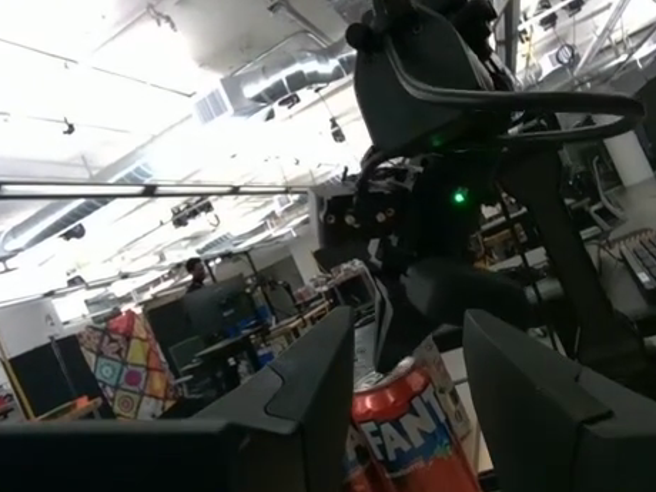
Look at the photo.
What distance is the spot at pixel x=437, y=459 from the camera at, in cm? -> 32.4 centimetres.
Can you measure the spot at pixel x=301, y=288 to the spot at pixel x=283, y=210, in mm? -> 893 millimetres.
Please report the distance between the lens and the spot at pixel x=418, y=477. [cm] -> 32.4 centimetres.
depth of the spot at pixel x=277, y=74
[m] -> 3.791 metres.
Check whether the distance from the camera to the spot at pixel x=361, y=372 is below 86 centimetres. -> Yes.
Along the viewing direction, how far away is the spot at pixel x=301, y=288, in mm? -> 5097 millimetres.
